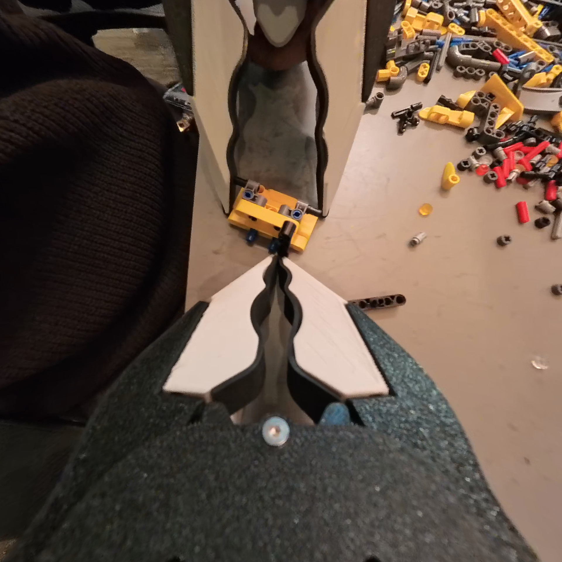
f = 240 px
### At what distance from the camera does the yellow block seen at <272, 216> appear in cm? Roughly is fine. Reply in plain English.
The depth is 14 centimetres.

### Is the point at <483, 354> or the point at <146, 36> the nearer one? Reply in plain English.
The closer one is the point at <483, 354>.

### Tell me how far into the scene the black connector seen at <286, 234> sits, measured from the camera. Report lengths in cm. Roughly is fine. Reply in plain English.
13 centimetres.

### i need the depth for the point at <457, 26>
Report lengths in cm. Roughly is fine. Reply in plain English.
I'd say 21 centimetres.

